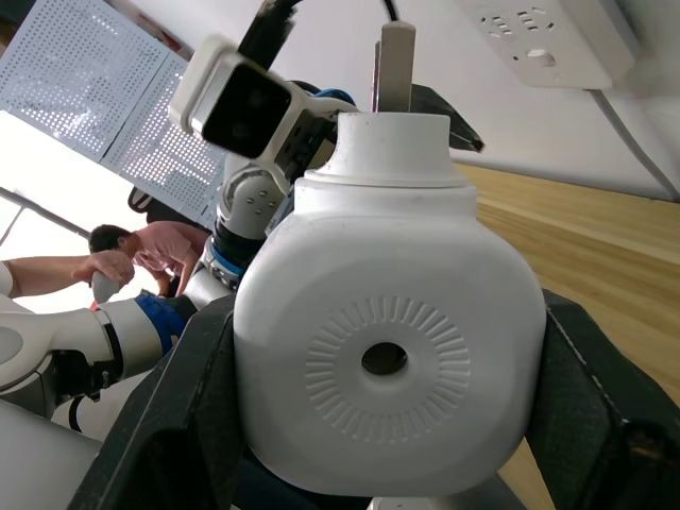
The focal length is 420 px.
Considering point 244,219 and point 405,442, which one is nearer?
point 405,442

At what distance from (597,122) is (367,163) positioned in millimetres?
363

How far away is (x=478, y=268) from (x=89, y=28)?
1362 mm

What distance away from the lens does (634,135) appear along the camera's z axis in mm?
337

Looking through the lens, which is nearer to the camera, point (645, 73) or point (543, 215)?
point (645, 73)

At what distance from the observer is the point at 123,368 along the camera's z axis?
320 millimetres

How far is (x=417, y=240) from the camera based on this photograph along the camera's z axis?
0.071m

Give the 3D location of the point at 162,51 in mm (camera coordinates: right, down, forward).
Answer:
(-496, -560, 1145)

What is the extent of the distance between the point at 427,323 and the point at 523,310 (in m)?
0.017

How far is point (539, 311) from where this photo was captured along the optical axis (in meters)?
0.075

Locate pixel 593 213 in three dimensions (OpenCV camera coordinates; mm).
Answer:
(256, -41, 420)

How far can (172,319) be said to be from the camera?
0.354m

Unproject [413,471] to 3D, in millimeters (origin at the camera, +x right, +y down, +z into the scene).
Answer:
(14, 42, 81)

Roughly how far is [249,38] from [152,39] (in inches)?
45.56

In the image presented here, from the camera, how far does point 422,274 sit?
0.232 feet

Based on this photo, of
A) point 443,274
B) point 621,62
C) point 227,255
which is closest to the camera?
point 443,274

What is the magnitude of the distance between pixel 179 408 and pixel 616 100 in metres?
0.371

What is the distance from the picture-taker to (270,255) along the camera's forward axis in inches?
2.89

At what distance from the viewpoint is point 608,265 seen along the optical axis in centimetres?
38.0

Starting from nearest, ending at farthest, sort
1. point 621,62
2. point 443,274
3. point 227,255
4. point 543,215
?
point 443,274 < point 621,62 < point 227,255 < point 543,215

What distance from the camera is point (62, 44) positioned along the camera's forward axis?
1.078m

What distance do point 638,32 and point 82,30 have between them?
50.38 inches

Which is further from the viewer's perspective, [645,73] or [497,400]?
[645,73]
